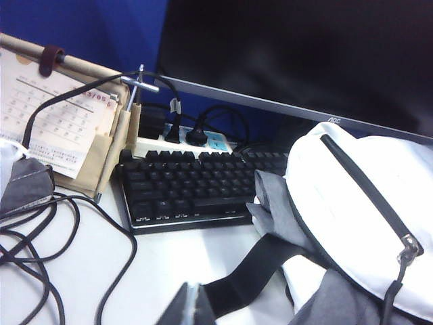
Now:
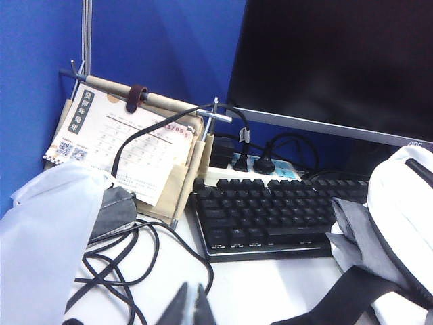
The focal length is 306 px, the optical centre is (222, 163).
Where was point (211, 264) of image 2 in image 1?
[135, 236]
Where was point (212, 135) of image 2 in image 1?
[139, 105]
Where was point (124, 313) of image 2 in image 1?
[38, 290]
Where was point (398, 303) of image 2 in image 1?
[303, 265]
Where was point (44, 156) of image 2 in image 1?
out of view
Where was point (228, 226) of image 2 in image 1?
[154, 198]
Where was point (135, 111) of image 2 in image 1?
[50, 75]
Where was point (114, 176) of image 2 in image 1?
[26, 146]
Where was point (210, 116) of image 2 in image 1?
[136, 85]
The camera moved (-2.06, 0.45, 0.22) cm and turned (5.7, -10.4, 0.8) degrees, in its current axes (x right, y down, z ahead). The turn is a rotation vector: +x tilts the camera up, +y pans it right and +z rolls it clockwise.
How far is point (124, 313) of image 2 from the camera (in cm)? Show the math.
Match in image 1: (38, 290)
Lens distortion: small
Without the rotation = (38, 290) rotated by (-5.7, 10.4, -0.8) degrees = (102, 316)
Shift in x = 102 - 124 = -22 px
Pixels from centre = 102 - 222 = -120 px
Depth = (focal length * move right - pixels from centre * move ahead) / shift = (306 * (-2.06) - (-120) * 0.22) / (-22) = (-630.36 - (-26.4)) / (-22) = -603.96 / (-22) = 27.5 cm
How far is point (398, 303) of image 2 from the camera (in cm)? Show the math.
Match in image 1: (303, 265)
Lens distortion: small
Without the rotation = (303, 265) rotated by (-5.7, 10.4, -0.8) degrees = (373, 307)
Shift in x = 373 - 398 = -25 px
Pixels from centre = 373 - 222 = 151 px
Depth = (focal length * move right - pixels from centre * move ahead) / shift = (306 * (-2.06) - 151 * 0.22) / (-25) = (-630.36 - 33.22) / (-25) = -663.58 / (-25) = 26.5 cm
